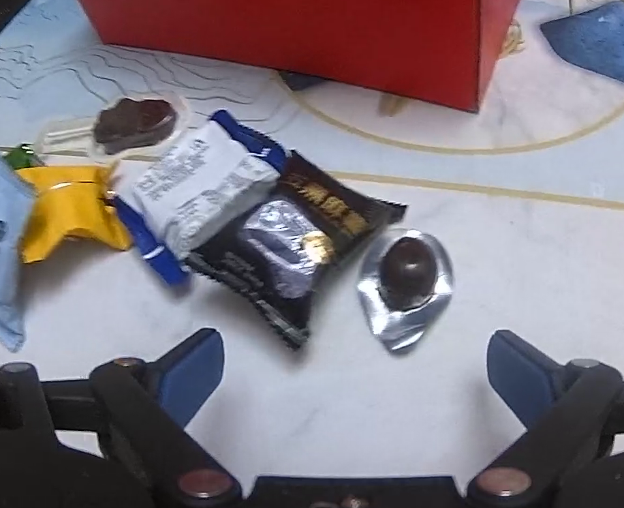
Q1. Is point (128, 177) nearer to the point the photo was taken from than point (364, 271)?
A1. No

Q2. Is point (527, 7) nearer to the point the photo was taken from than point (556, 161)?
A2. No

Q3. Depth estimate for point (330, 144), please. Reply in plain English.
A3. Point (330, 144) has a depth from the camera of 0.244 metres.

Q4. how far away is point (78, 183) from the camera in this shot
Reply in plain English.
A4. From the viewpoint of this photo, point (78, 183) is 0.230 metres away.

Q5. How far away does point (330, 16) sit from the point where this was shot? Reply in plain English.
A5. The range from the camera to point (330, 16) is 0.220 metres.

Q6. For the log: distance between point (330, 144) and point (364, 271)? Reply in plain English.
A6. Point (330, 144) and point (364, 271) sit about 0.073 metres from each other.

